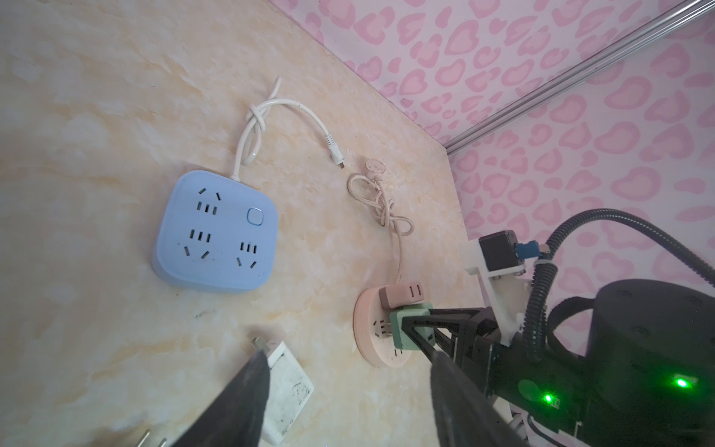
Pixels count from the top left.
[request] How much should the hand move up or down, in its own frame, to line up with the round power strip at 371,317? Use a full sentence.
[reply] For the arm to point straight at the round power strip at 371,317, its up/down shift in the end effector's frame is 158 millimetres down.
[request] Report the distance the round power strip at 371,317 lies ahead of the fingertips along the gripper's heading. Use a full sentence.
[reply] Ignoring sideways offset, the round power strip at 371,317 is ahead of the fingertips along the tool axis by 172 millimetres.
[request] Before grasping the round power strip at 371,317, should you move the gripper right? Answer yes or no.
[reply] yes
